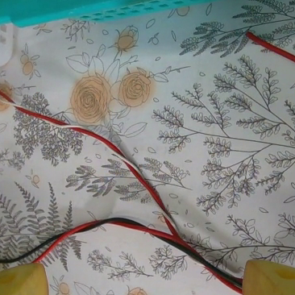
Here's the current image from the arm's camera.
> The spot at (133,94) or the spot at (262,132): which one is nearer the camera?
spot at (262,132)
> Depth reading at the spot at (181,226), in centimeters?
22.3
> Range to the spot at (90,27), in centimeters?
25.8
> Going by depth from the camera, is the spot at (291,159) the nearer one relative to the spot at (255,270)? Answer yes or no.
No.
